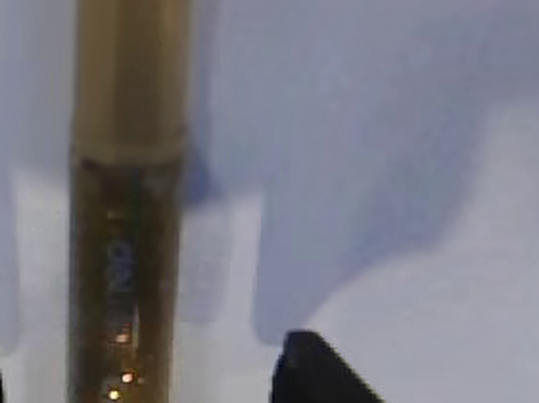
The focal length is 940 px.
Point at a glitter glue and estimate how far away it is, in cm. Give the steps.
Position in the image: (123, 317)
Opposite edges: (69, 256), (177, 260)
Span in the image = sqrt((177 - 69)^2 + (260 - 256)^2) = 108 px
Real span ≈ 1.4 cm
Distance from the camera = focal length * real span / span in the image = 940 * 1.4 / 108 = 12.2 cm
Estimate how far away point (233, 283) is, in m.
0.133
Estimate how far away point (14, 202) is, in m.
0.128
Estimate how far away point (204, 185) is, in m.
0.126
